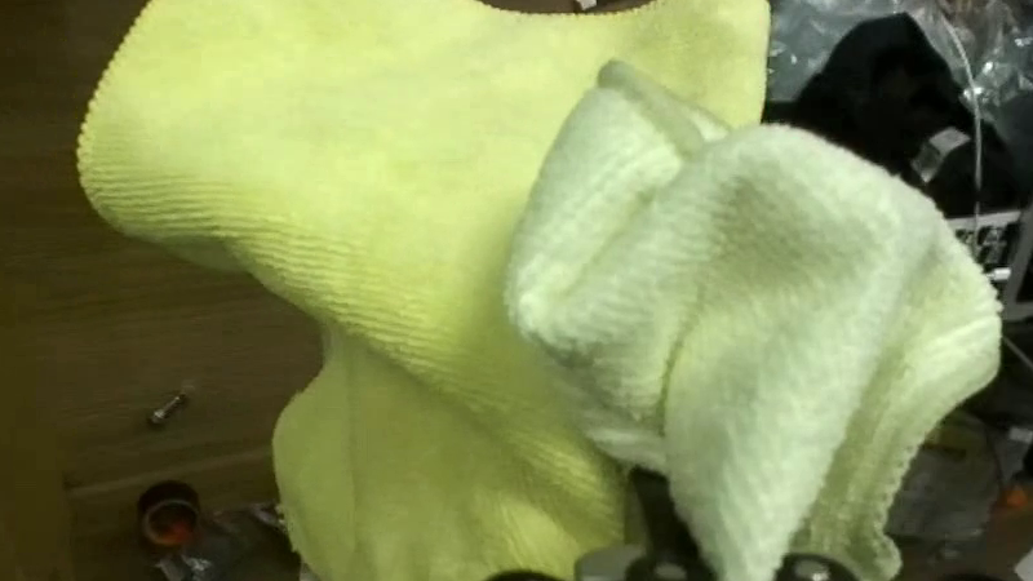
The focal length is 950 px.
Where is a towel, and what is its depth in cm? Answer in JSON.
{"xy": [749, 292], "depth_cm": 12.7}
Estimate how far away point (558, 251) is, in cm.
13.3
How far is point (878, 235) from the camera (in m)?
0.12
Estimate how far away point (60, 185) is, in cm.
62.1
